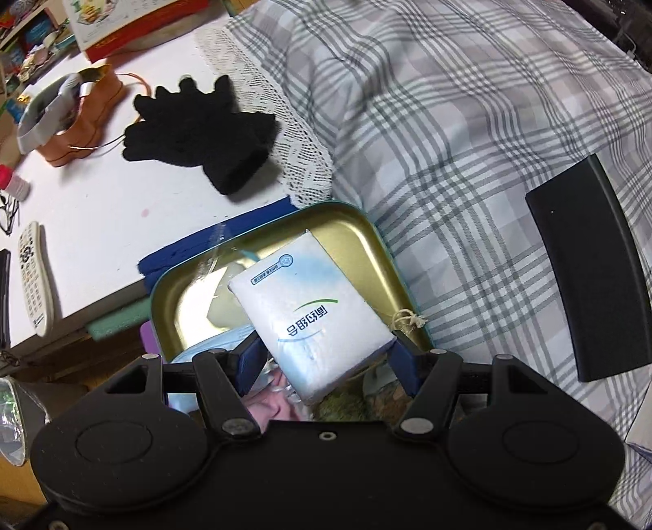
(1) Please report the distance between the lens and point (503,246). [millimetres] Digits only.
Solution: 196
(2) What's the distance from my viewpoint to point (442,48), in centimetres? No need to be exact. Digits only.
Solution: 24
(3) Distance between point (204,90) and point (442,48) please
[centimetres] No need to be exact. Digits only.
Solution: 30
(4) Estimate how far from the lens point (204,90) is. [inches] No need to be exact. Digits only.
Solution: 13
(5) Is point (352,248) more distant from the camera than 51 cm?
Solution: No.
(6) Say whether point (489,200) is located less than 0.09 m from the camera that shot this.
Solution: No.
